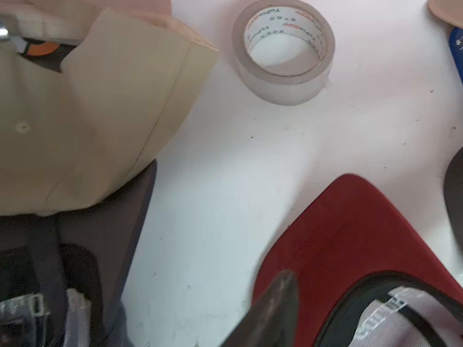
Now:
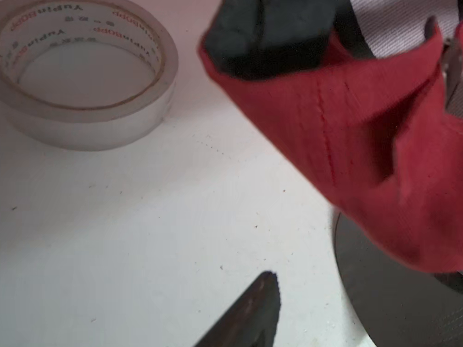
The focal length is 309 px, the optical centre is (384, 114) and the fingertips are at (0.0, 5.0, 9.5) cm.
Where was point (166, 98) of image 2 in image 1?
[327, 71]
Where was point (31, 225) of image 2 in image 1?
[260, 148]
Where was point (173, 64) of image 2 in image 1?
[332, 45]
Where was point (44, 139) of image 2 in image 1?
[263, 96]
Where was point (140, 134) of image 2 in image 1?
[311, 96]
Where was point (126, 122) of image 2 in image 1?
[305, 86]
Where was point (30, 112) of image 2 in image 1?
[259, 76]
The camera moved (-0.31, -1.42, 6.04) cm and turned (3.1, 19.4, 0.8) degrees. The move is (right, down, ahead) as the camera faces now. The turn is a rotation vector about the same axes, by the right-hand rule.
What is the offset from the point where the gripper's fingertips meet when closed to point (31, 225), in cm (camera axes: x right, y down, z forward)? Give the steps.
Match in image 1: (260, 148)
Lens distortion: small
Corrected for the turn = (260, 148) rotated by (-3.1, -19.4, -0.8) degrees = (112, 178)
Disparity in x = 112 - 31 = 81 px
Pixels from centre = 112 - 384 = -272 px
Depth = (focal length × move right - pixels from centre × move ahead) / disparity = (309 × (-0.31) - (-272) × 6.04) / 81 = (-95.79 - (-1642.88)) / 81 = 1547.09 / 81 = 19.1 cm
Right of the camera ≈ -21.9 cm
Down from the camera ≈ 6.4 cm
From the fingertips = (right, down, depth) - fingertips = (-21.9, 6.4, 19.1) - (0.0, 5.0, 9.5) = (-21.9, 1.4, 9.6) cm
Would the fingertips close on that exact spot? no
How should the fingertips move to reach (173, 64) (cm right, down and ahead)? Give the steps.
Match in image 1: (332, 45)
Lens distortion: small
Corrected for the turn = (332, 45) rotated by (-3.1, -19.4, -0.8) degrees = (213, 57)
Disparity in x = 213 - 173 = 40 px
Pixels from centre = 213 - 384 = -171 px
Depth = (focal length × move right - pixels from centre × move ahead) / disparity = (309 × (-0.31) - (-171) × 6.04) / 40 = (-95.79 - (-1032.84)) / 40 = 937.05 / 40 = 23.4 cm
Right of the camera ≈ -16.0 cm
Down from the camera ≈ -3.5 cm
From the fingertips = (right, down, depth) - fingertips = (-16.0, -3.5, 23.4) - (0.0, 5.0, 9.5) = (-16.0, -8.5, 13.9) cm
Would the fingertips close on that exact spot? no
